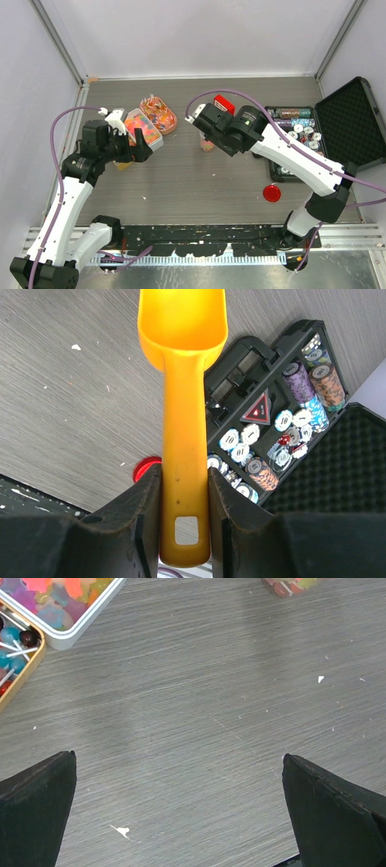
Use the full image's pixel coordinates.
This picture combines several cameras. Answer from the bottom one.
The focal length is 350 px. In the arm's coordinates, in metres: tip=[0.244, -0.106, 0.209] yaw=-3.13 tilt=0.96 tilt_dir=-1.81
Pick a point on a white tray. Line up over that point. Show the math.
White tray: at (83, 629)
Spot straight below the gripper: (111, 742)
Error right in the picture ≈ -0.030 m
Error up in the picture ≈ 0.095 m
Picture right, in the arm's axes = (cos(yaw), sin(yaw)) = (cos(-3.13), sin(-3.13)) = (-1.000, -0.012)
Picture up, in the arm's axes = (-sin(yaw), cos(yaw)) = (0.012, -1.000)
Move = error right × picture right + error up × picture up = -0.030 × (-1.000, -0.012) + 0.095 × (0.012, -1.000) = (0.031, -0.095) m
New position = tip + move = (0.244, -0.106) + (0.031, -0.095) = (0.275, -0.201) m
Length of the move = √(0.031² + (-0.095)²) = 0.100 m
Lined up already (within 0.02 m)? 0.100 ≥ 0.02, so no
